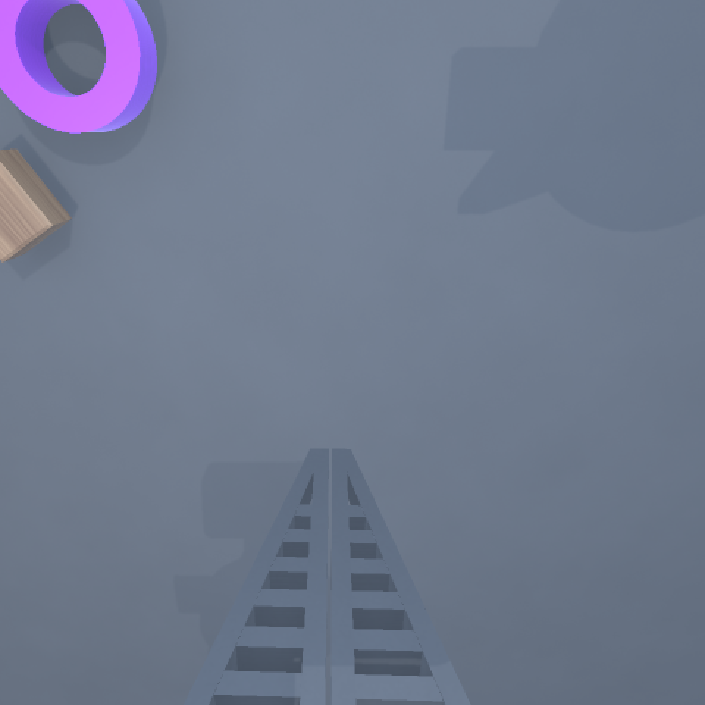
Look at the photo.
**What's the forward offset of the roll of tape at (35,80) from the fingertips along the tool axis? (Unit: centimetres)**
11.2

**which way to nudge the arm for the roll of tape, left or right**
left

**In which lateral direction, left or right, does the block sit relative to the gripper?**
left

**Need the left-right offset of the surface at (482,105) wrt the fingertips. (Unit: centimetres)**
5.8 right

